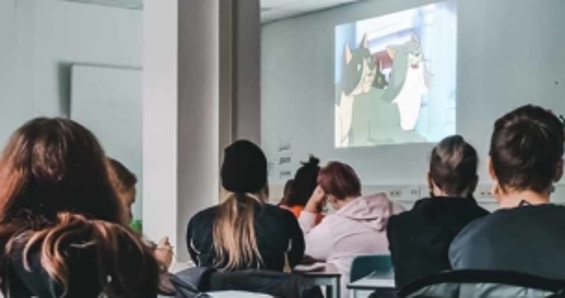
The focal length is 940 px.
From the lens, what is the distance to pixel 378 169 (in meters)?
8.09

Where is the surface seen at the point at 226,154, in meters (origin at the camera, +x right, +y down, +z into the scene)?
(-0.23, 0.02, 3.89)

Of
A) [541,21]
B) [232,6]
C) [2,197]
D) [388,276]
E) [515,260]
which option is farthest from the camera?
[541,21]

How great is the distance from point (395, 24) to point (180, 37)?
317cm

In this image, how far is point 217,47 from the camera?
206 inches

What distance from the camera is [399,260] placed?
3415 millimetres

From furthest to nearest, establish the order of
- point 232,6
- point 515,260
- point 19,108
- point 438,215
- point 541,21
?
point 19,108 → point 541,21 → point 232,6 → point 438,215 → point 515,260

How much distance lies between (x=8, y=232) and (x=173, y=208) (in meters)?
3.50

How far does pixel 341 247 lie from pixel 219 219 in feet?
3.42

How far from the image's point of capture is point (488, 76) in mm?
7144

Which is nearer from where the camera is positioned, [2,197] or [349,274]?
[2,197]

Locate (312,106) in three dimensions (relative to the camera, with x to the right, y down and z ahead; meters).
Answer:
(0.27, -0.39, 8.73)

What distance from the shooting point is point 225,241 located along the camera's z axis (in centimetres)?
365

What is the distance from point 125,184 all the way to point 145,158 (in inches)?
67.7

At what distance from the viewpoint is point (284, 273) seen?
3393 mm

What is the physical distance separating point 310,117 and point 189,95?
3.67 metres

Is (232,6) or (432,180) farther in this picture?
(232,6)

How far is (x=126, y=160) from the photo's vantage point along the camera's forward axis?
338 inches

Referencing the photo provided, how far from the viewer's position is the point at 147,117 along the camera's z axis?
5323 millimetres

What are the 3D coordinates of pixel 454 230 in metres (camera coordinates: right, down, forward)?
(0.61, 0.29, 3.32)

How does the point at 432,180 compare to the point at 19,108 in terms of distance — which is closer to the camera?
the point at 432,180

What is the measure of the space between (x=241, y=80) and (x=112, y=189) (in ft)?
11.7

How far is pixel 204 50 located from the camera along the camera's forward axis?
17.2ft
